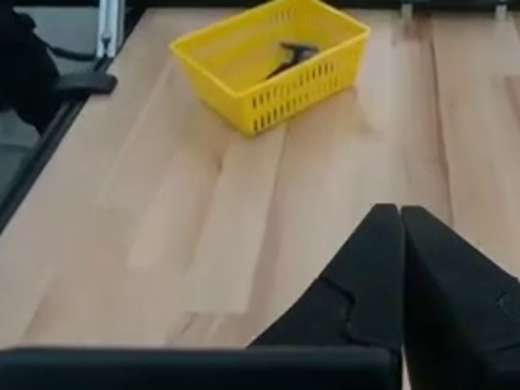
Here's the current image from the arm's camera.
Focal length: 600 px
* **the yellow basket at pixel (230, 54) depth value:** 57.8 cm
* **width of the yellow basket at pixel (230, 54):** 15.8 cm
